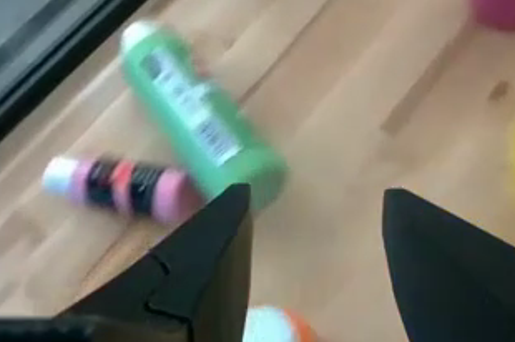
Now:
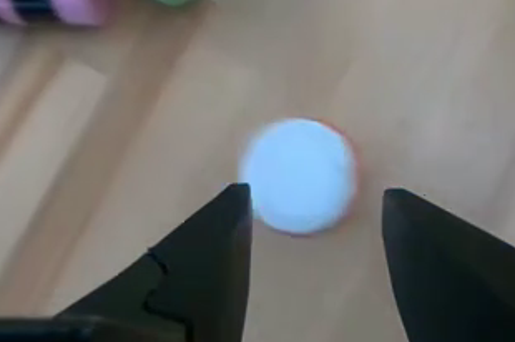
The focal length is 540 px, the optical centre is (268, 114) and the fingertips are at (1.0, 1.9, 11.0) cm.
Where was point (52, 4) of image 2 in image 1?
[152, 207]
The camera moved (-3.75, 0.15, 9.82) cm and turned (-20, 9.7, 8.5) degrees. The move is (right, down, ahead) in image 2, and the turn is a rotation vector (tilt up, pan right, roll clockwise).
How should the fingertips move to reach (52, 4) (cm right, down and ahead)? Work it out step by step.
In image 1: (152, 207)
Lens distortion: small
Without the rotation = (152, 207) rotated by (20, -9.7, -8.5) degrees = (54, 41)
Shift in y = 41 - 4 = 37 px
Pixels from centre = 41 - 114 = -73 px
Depth = (focal length * move down - pixels from centre * move ahead) / shift = (540 * 0.15 - (-73) * 9.82) / 37 = (81 - (-716.86)) / 37 = 797.86 / 37 = 21.6 cm
Right of the camera = (x - centre x) * depth / focal length = (52 - 268) * 21.6 / 540 = -8.6 cm
Down from the camera = (y - centre y) * depth / focal length = (4 - 114) * 21.6 / 540 = -4.4 cm
From the fingertips = (right, down, depth) - fingertips = (-8.6, -4.4, 21.6) - (1.0, 1.9, 11.0) = (-9.6, -6.3, 10.6) cm
Between the fingers? no
